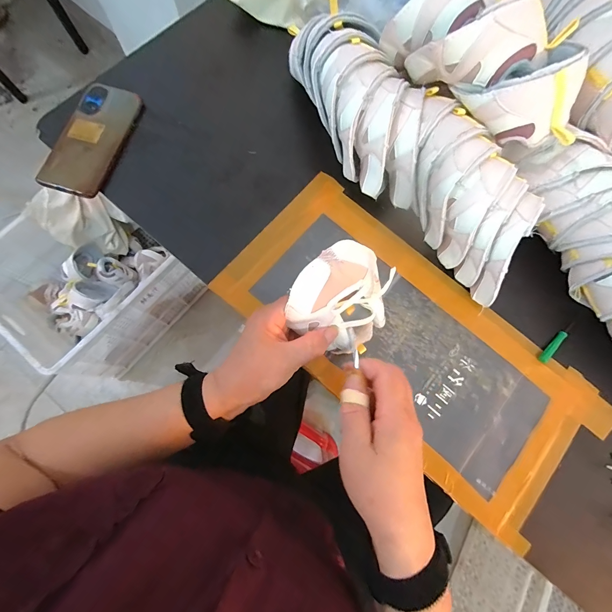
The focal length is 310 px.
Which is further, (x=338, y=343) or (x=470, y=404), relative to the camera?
(x=470, y=404)

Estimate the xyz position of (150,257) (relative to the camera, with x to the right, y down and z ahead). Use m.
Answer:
(-0.506, -0.156, 1.011)

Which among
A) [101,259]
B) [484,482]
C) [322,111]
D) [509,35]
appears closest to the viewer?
[509,35]

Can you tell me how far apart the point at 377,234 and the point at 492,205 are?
0.141 m

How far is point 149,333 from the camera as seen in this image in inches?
39.90

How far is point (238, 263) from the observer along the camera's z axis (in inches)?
15.47

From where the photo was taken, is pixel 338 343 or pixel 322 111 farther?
pixel 322 111

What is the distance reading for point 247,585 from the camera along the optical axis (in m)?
0.207

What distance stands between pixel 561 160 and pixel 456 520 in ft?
3.751

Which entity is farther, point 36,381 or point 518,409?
point 36,381

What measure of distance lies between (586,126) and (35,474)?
0.657 m

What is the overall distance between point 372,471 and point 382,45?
0.434 m

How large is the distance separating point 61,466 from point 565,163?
0.583 metres

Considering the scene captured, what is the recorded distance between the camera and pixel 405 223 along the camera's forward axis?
52.7 centimetres

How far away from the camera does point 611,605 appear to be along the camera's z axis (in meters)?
0.337

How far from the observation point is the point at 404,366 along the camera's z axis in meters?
0.369

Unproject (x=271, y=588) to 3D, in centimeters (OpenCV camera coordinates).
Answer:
(-2.4, 19.6, 21.6)

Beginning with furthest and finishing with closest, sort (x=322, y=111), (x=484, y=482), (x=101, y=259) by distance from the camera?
(x=101, y=259) > (x=322, y=111) > (x=484, y=482)

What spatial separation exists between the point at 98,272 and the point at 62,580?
0.958 meters

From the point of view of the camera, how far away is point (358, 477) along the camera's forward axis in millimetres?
232

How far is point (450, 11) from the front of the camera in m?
0.291

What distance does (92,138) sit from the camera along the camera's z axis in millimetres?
415

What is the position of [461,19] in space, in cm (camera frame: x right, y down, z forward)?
(14.5, -26.7, 29.0)
